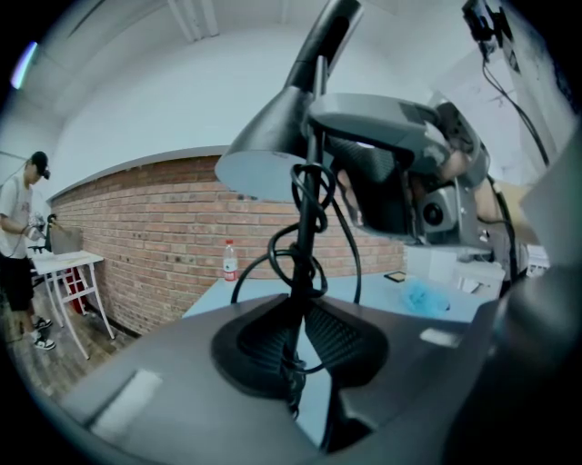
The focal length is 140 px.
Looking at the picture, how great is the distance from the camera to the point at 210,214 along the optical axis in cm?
67.8

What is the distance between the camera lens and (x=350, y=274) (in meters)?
0.773

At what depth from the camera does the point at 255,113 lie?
1.789 ft

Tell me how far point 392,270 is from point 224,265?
1045 mm

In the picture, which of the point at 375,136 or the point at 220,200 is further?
the point at 220,200

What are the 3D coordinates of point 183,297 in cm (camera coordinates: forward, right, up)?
(67.9, -67.8, -42.1)

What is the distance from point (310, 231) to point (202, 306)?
545 millimetres

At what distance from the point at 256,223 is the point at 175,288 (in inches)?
26.47

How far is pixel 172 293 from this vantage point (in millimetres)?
670

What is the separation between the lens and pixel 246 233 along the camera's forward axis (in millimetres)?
704

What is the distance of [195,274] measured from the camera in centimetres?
68.2

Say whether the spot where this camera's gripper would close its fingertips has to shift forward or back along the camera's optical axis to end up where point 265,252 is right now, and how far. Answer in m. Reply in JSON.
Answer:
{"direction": "forward", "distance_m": 0.608}

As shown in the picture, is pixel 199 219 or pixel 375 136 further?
pixel 199 219

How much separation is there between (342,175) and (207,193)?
0.765 meters

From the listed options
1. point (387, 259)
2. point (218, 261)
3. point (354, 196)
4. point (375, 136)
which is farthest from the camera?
point (387, 259)

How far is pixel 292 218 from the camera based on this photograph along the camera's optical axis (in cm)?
72.6

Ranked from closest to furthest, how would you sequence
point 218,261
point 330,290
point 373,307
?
point 373,307
point 330,290
point 218,261

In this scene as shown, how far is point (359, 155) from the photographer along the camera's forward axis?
4.01 inches

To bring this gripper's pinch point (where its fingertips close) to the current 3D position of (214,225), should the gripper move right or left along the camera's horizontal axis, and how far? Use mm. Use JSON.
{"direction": "left", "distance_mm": 424}

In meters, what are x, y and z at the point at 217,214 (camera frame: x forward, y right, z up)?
(0.682, -0.394, 0.085)

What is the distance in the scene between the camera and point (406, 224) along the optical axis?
10.4 cm

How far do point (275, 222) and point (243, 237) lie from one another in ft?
0.625

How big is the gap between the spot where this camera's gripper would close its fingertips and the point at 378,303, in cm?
53.9

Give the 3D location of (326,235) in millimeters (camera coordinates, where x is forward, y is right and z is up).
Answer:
(748, 192, -29)

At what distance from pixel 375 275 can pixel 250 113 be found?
114.1 centimetres

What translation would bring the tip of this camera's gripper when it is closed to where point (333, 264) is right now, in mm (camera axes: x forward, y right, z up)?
(649, 233, -144)

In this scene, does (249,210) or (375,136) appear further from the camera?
(249,210)
